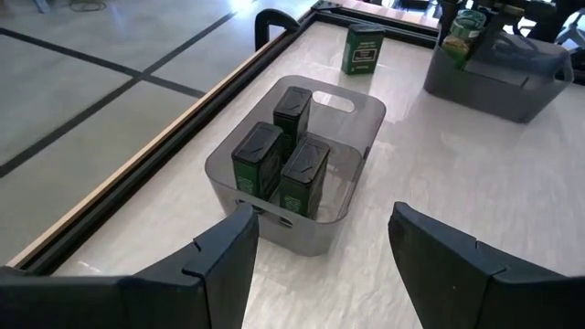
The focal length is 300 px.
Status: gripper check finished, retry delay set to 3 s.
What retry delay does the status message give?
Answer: 3 s
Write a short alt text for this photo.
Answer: Gripper facing a grey bin on a table
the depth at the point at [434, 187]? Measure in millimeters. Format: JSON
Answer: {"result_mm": 380}
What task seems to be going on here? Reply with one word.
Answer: Packing
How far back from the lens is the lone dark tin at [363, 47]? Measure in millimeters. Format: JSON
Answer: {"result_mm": 515}
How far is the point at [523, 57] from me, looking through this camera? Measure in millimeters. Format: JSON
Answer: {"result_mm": 516}
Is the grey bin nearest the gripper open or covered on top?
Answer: Open on top
